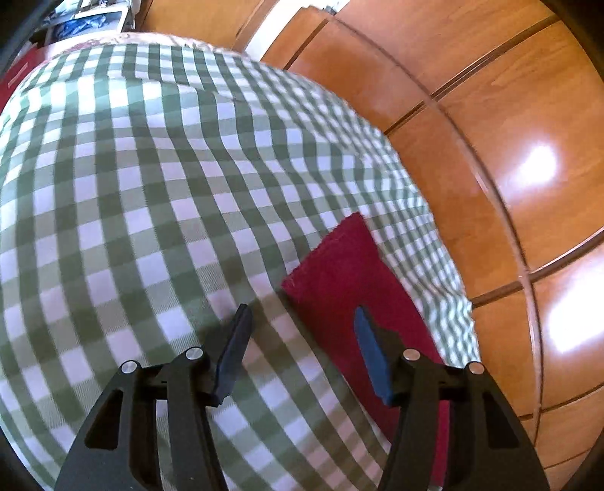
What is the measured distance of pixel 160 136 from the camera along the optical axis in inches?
5.55

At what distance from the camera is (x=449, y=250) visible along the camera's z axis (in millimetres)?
379

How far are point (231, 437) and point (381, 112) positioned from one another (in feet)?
1.78

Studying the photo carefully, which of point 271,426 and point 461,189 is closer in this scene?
point 271,426

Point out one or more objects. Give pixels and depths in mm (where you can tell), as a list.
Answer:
- checked cover [151, 189]: 126 mm
- red garment [339, 272]

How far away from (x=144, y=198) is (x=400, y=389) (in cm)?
16.7

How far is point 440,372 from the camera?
6.7 cm

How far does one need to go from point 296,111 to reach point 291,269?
21.6cm

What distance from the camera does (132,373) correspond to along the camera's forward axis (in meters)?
0.06

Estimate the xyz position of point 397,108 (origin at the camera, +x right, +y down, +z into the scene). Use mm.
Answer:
(194, -289, 375)

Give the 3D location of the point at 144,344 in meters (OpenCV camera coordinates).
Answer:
(-0.082, 0.049, 0.093)

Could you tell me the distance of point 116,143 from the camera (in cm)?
11.5

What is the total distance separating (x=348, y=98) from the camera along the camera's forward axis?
440mm

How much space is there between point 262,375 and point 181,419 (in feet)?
0.28

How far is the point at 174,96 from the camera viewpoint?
0.518ft

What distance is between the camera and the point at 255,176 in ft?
0.60

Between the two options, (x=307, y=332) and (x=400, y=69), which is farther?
(x=400, y=69)
